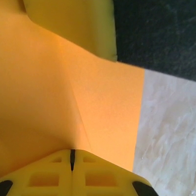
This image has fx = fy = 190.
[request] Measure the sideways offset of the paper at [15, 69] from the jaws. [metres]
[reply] 0.021 left
